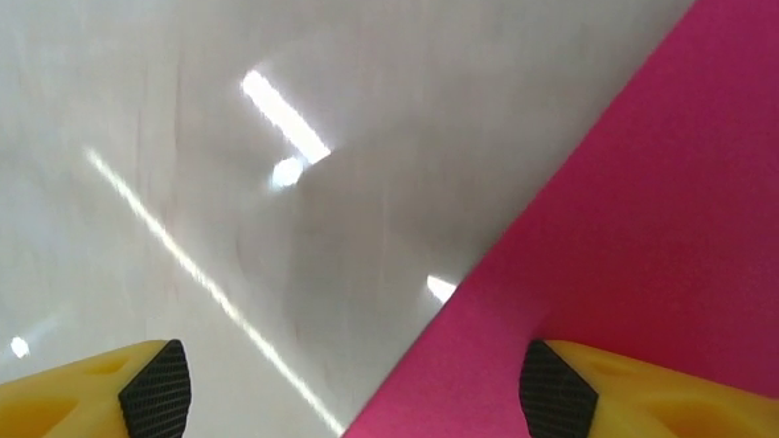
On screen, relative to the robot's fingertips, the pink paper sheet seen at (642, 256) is higher.
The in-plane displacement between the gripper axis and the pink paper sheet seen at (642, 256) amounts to 0.04 meters to the right and 0.03 meters up.
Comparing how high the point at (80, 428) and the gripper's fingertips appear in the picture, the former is lower.
